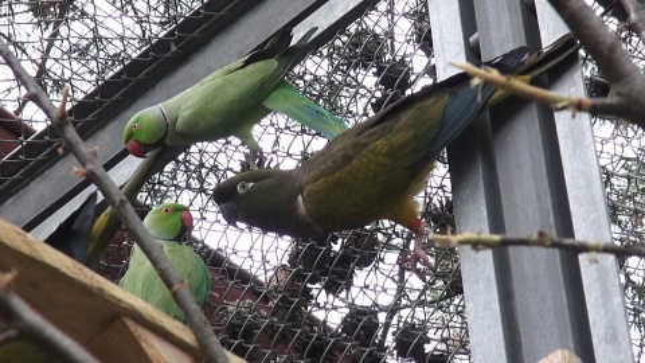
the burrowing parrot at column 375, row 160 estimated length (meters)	0.4
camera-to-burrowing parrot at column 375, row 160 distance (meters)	1.7
